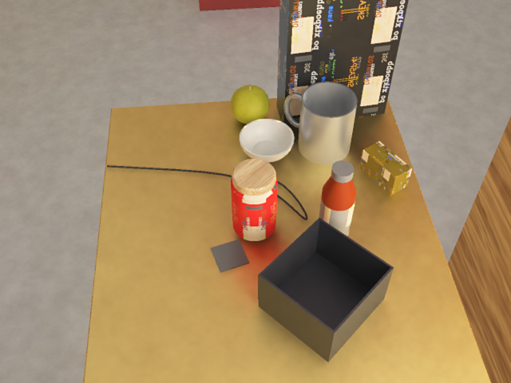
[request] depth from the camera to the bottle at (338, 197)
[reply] 2.7 ft.
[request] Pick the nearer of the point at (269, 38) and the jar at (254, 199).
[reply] The jar at (254, 199).
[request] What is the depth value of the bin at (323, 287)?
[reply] 2.8 ft.
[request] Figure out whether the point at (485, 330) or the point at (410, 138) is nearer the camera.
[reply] The point at (485, 330).
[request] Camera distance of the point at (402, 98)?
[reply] 8.4 ft.
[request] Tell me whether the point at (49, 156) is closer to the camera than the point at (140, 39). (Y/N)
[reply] Y.
